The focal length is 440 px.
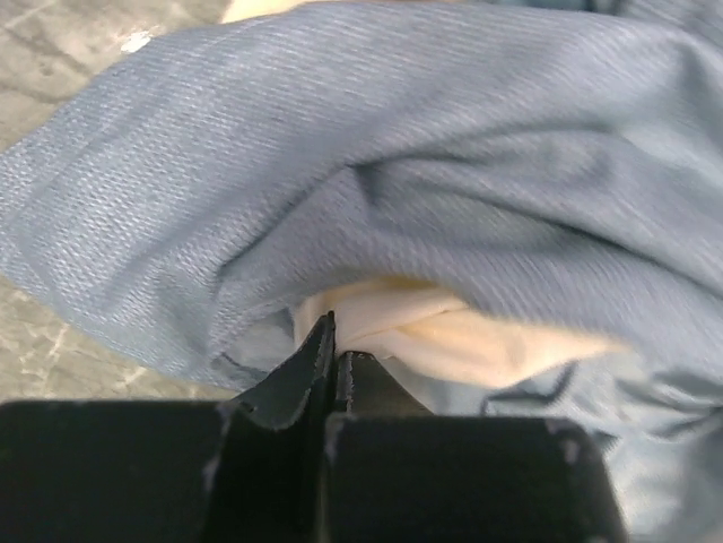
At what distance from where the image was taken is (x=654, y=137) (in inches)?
5.94

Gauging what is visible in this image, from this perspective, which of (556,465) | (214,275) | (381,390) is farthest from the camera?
(214,275)

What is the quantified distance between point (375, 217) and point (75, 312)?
12.4 cm

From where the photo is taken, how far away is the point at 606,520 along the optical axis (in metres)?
0.029

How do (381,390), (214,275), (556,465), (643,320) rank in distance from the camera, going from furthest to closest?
(214,275) > (643,320) > (381,390) > (556,465)

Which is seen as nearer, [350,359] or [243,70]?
[350,359]

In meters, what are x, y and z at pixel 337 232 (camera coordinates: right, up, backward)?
(-0.007, 0.013, -0.139)

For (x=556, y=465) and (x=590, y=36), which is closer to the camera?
(x=556, y=465)

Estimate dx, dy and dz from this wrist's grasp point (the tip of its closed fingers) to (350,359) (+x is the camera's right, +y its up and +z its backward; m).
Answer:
(0.004, -0.002, 0.045)

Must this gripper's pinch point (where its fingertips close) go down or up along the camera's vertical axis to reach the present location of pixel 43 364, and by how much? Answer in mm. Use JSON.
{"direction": "down", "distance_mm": 25}

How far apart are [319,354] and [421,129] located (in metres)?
0.081

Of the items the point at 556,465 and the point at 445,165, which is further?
the point at 445,165

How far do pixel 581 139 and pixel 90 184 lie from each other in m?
0.172

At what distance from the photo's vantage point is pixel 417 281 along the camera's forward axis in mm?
139

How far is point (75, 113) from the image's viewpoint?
161 millimetres

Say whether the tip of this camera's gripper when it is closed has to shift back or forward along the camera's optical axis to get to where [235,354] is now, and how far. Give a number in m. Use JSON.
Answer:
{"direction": "forward", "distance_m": 0.031}

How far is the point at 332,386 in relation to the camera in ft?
0.302

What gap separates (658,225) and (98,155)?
0.628 ft

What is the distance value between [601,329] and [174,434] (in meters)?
0.136

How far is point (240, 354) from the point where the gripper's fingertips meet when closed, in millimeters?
55

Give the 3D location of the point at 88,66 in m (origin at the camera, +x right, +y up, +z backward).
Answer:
(-0.111, 0.085, -0.179)

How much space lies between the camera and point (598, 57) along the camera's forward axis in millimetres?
139

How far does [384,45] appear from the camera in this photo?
146 mm

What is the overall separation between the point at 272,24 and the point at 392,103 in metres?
0.049

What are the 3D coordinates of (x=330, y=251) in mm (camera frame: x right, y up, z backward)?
(-9, 7, -139)

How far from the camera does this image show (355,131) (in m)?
0.147

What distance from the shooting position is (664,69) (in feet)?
0.474
